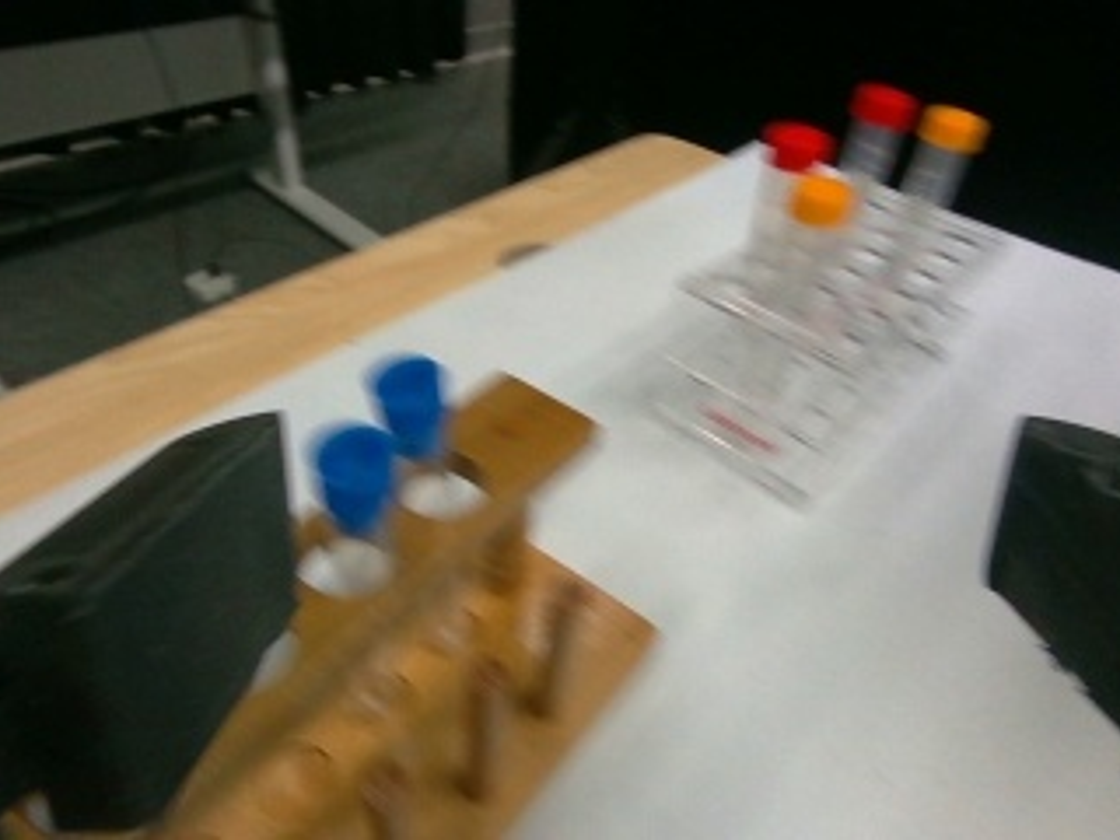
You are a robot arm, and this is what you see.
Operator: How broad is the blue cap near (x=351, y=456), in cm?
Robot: ~1.4 centimetres
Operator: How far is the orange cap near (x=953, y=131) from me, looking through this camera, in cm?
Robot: ~32.8 centimetres
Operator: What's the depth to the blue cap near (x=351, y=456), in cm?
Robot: ~14.5 centimetres
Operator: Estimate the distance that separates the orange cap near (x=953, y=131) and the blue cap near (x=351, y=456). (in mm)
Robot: ~307 millimetres
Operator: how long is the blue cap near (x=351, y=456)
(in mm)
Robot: ~21 millimetres
